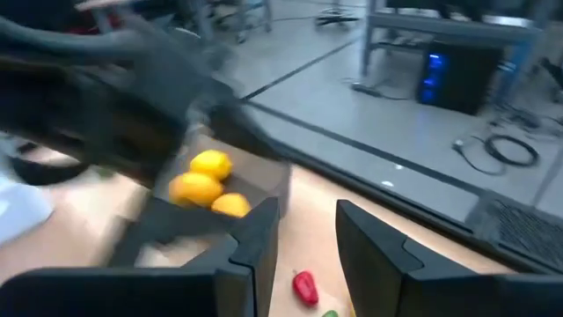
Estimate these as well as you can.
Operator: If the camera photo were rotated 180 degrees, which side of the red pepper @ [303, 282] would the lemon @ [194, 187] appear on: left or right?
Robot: right
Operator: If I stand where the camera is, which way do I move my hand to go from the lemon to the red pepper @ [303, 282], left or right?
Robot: right
